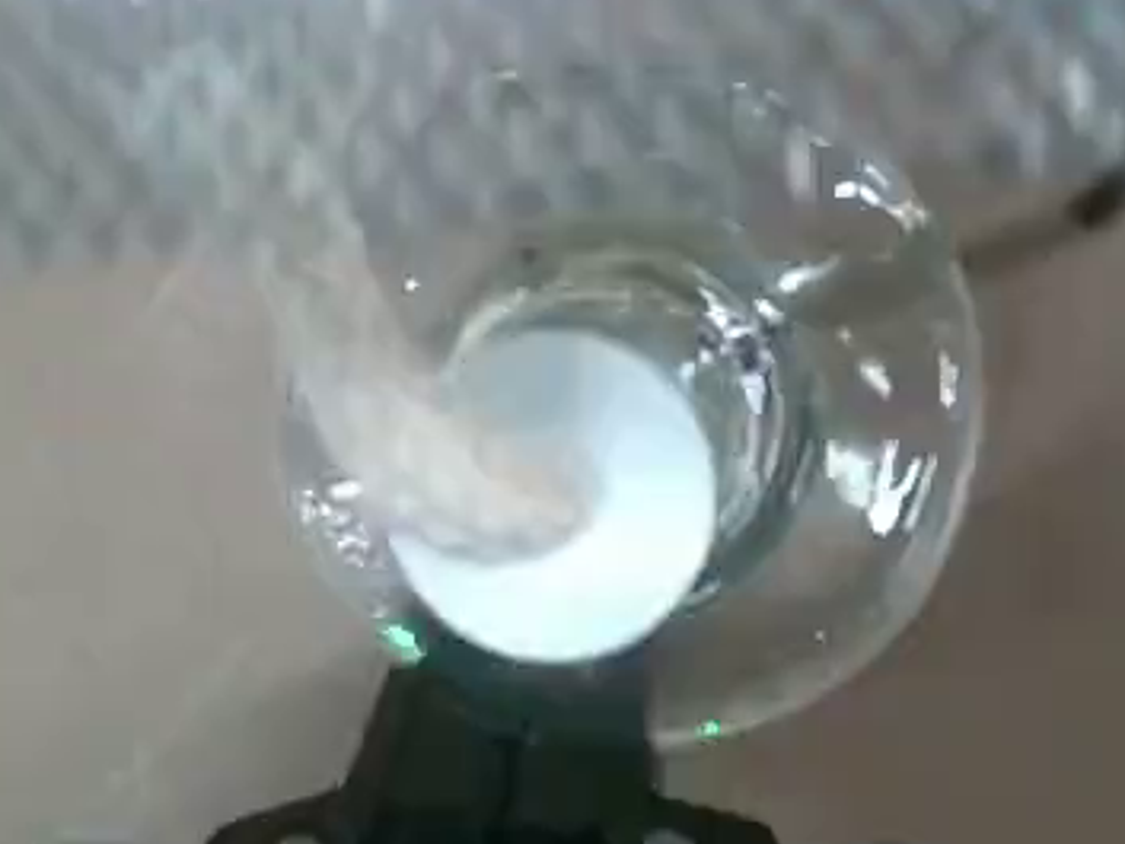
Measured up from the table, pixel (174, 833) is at 0.00 m.
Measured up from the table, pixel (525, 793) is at 0.07 m.
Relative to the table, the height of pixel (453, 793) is 0.07 m.
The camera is 0.18 m above the table.
